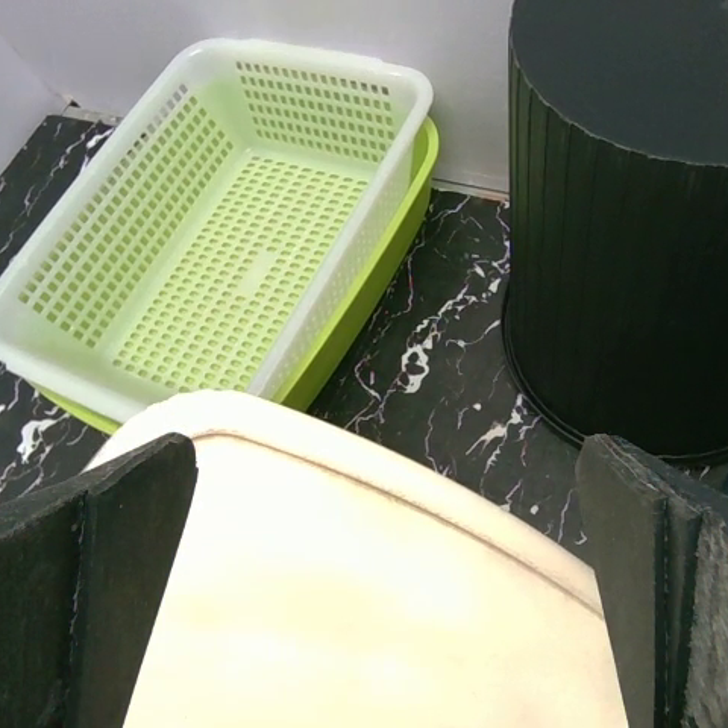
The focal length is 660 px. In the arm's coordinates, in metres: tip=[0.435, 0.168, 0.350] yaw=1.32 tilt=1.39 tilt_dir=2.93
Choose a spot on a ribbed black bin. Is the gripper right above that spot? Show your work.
Ribbed black bin: at (725, 122)
Where the gripper would land: (507, 636)
Gap right in the image ~ 0.116 m
Gap up in the image ~ 0.140 m
Image right, in the arm's axes = (cos(yaw), sin(yaw)) = (cos(1.32), sin(1.32)) = (0.248, 0.969)
Image up, in the arm's axes = (-sin(yaw), cos(yaw)) = (-0.969, 0.248)
Move = gap right * image right + gap up * image up = 0.116 * (0.248, 0.969) + 0.140 * (-0.969, 0.248) = (-0.107, 0.147) m
New position = tip + move = (0.435, 0.168) + (-0.107, 0.147) = (0.328, 0.315) m
Distance to move = sqrt((-0.107)**2 + 0.147**2) = 0.182 m
Lined up (within 0.02 m)? 0.182 >= 0.02, so no
